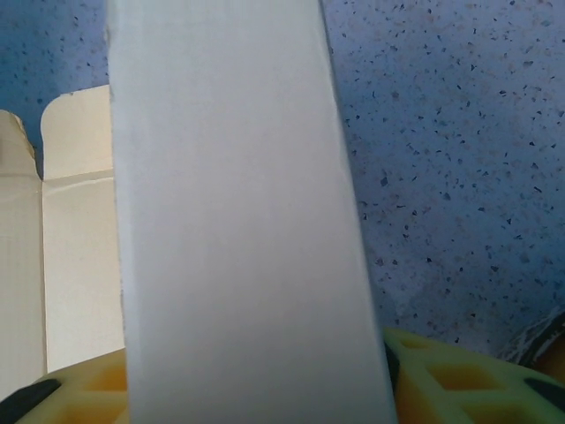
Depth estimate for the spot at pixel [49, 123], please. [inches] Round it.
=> Looks like 7 in.
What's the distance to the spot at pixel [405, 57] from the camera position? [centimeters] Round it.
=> About 17 cm from the camera.
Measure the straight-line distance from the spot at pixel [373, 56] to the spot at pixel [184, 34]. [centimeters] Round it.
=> The distance is about 13 cm.
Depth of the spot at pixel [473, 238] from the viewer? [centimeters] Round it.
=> That's 15 cm.
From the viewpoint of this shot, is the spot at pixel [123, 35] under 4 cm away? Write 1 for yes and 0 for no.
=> 0
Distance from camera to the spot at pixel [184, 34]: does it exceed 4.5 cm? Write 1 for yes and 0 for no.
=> 1
